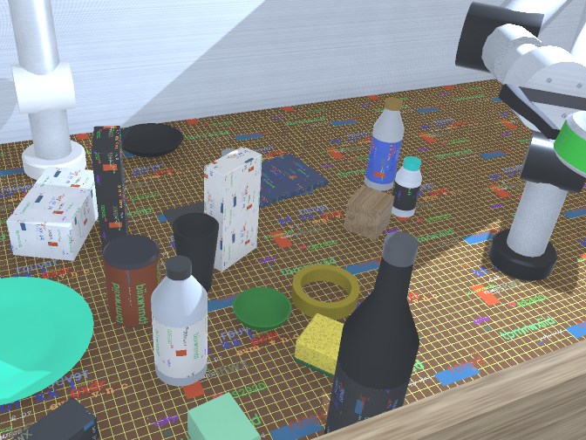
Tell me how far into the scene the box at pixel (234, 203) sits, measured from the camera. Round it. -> 92cm.
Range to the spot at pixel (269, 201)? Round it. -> 113cm.
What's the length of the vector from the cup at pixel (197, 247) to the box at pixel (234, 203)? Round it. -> 10cm.
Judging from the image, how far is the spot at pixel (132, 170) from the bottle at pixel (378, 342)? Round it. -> 75cm.
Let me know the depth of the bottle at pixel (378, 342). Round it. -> 59cm.
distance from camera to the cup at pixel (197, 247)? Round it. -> 86cm.
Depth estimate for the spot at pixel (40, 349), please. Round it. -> 80cm.
